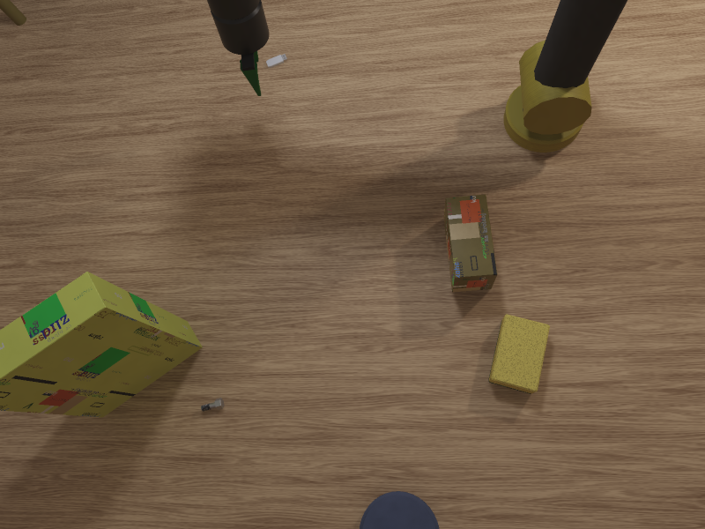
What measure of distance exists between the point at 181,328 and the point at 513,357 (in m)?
0.522

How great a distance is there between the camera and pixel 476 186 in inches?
35.71

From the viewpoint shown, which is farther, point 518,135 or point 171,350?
point 518,135

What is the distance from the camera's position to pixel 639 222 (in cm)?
84.9

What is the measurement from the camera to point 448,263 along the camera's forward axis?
2.835ft

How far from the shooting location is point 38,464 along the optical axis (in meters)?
0.852

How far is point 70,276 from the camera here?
37.64 inches

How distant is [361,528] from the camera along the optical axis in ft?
2.437

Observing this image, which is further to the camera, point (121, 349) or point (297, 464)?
point (297, 464)

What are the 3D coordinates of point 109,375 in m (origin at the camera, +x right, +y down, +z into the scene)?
(-0.355, 0.162, 0.755)

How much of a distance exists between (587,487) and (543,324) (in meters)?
0.235

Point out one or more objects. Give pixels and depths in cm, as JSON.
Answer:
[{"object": "box", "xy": [470, 243], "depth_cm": 79.0}, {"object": "sponge", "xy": [519, 353], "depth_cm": 76.9}]

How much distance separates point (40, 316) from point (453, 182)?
25.94 inches

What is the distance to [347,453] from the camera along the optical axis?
794 mm

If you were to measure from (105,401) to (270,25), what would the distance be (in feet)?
2.617

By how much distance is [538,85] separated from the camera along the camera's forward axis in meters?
0.806

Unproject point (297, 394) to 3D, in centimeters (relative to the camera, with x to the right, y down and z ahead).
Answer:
(-8.9, 20.9, 83.3)

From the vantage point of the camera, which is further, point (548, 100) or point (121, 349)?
point (548, 100)
